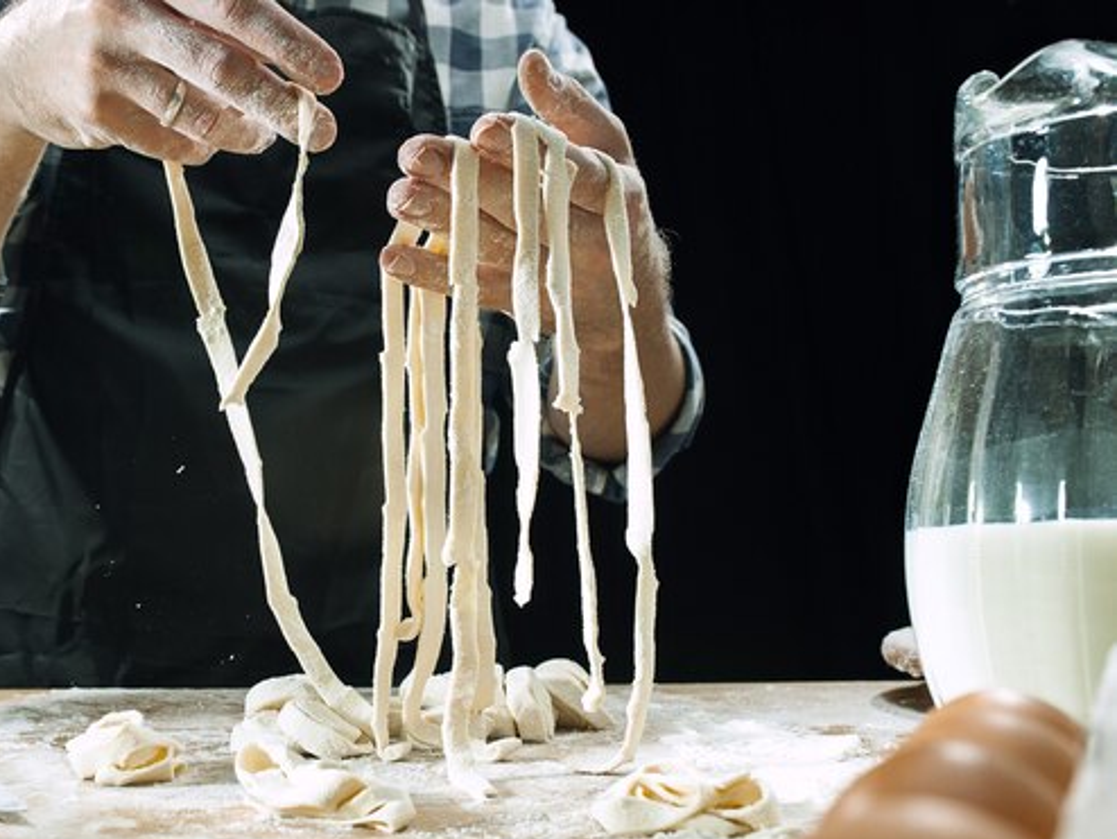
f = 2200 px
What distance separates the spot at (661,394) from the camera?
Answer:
around 130.2 centimetres
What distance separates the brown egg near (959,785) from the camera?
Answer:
around 58.9 centimetres
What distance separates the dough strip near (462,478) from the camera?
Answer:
around 94.0 centimetres
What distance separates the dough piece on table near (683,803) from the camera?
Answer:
around 81.2 centimetres
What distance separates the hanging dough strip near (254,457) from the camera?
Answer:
around 95.0 centimetres
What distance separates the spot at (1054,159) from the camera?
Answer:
around 85.1 centimetres
